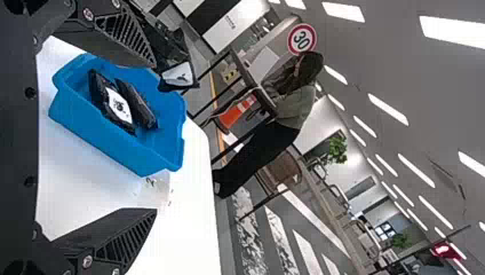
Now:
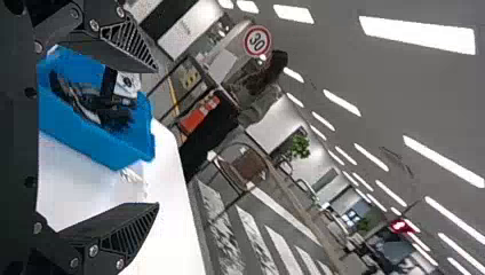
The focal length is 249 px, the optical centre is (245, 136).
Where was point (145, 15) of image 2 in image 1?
[194, 8]
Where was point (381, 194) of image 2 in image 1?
[424, 211]
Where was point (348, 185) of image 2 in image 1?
[385, 196]
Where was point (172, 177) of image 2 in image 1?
[200, 182]
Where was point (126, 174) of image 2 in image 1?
[152, 180]
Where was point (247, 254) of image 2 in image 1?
[271, 258]
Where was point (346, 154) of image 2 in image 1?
[386, 163]
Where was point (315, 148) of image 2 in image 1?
[352, 154]
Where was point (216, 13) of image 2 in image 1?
[263, 8]
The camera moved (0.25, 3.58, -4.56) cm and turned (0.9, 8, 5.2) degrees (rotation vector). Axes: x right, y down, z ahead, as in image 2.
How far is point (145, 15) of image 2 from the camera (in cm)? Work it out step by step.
In image 1: (194, 8)
Lens distortion: small
Corrected for the turn = (194, 8) rotated by (-0.9, -8, -5.2) degrees = (145, 14)
Shift in y = 14 - 15 = -1 px, too small to triangulate
Estimated depth: about 581.9 cm
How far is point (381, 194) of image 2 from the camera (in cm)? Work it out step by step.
In image 1: (424, 211)
Lens distortion: small
Corrected for the turn = (424, 211) rotated by (-0.9, -8, -5.2) degrees = (382, 195)
Shift in x = 382 - 381 = 1 px, too small to triangulate
Estimated depth: about 563.1 cm
